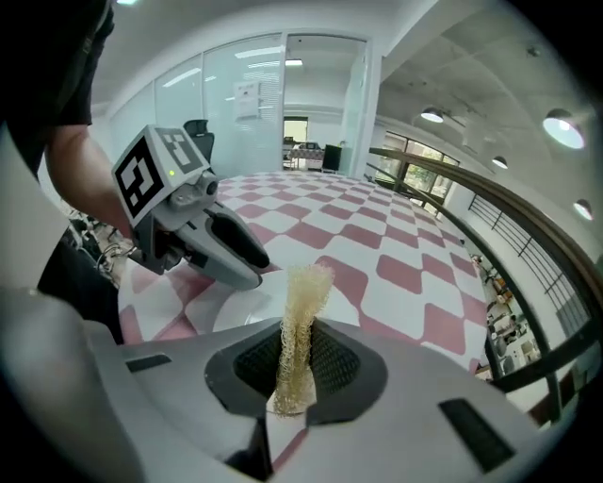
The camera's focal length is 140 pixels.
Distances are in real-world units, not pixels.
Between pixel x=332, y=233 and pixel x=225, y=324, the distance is 24.4 centimetres.
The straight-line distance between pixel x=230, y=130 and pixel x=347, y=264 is 231.2 centimetres.
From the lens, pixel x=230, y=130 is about 151.9 centimetres away.
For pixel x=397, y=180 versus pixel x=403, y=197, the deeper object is pixel x=397, y=180.
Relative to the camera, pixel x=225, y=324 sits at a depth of 13.9 centimetres.
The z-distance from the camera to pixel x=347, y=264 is 22.4 centimetres.
